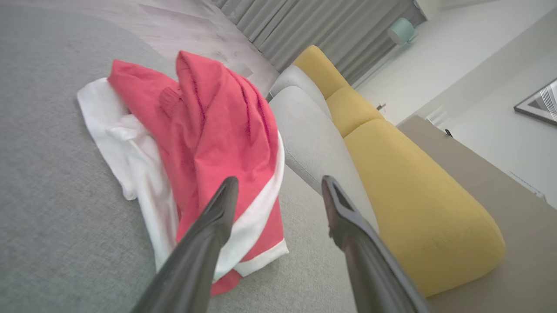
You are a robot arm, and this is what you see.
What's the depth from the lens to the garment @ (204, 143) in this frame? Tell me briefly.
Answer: Approximately 15.2cm.
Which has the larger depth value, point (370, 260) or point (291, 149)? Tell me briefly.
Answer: Probably point (291, 149).
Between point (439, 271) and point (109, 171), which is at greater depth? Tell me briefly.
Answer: Point (439, 271), by depth.
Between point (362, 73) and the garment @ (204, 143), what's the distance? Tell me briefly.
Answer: roughly 377.4cm
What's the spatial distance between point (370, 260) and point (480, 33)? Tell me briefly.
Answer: Somewhere around 271.0cm.
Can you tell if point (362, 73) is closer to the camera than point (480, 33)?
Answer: No
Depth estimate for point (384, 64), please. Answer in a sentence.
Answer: The camera is 296.8cm from point (384, 64).
